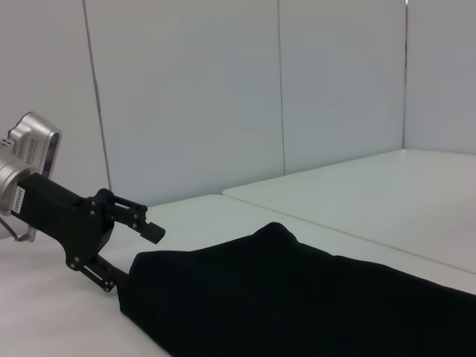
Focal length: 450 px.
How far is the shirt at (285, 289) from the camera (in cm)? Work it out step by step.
True size ≈ 32.6 cm
Opposite edges: (120, 289), (456, 289)
Size in pixels = 456 - 120 = 336 px
Distance from the camera = focal length * true size / size in pixels = 450 * 32.6 / 336 = 43.7 cm
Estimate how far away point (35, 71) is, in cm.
69.8
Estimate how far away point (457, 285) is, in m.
0.443
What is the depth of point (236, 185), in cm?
94.1
